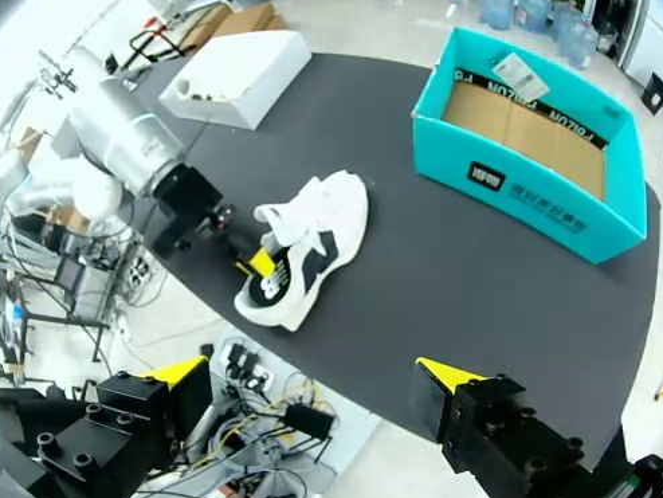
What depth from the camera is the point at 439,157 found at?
0.408 meters

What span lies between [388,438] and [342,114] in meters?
1.186

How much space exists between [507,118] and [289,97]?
0.510 m

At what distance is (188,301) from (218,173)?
3.618 ft

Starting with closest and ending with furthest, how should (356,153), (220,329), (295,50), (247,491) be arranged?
(356,153)
(295,50)
(247,491)
(220,329)

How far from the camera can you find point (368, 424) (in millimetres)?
972

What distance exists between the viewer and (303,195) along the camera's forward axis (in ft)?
1.436

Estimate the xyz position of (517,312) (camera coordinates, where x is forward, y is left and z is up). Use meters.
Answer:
(0.383, -0.304, -0.097)

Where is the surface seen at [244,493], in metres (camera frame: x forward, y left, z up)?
(0.862, 0.363, -1.073)

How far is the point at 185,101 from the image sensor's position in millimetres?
629

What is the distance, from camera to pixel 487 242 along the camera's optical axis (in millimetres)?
427

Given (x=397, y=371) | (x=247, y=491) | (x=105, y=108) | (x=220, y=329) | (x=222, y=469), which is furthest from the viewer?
(x=220, y=329)

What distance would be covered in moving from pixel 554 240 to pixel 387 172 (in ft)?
1.114

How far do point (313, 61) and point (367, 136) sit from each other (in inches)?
13.06

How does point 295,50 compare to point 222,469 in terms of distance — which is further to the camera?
point 222,469

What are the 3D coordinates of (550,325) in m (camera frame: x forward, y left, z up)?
(0.358, -0.370, -0.120)

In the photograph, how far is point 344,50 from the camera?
1747mm

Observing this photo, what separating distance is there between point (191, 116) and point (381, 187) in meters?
0.617

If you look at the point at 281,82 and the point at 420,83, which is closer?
the point at 420,83

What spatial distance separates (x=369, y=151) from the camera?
53.0 centimetres

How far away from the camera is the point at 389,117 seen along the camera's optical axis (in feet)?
1.776

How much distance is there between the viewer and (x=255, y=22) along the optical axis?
1.575 m

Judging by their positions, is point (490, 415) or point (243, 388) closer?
point (490, 415)
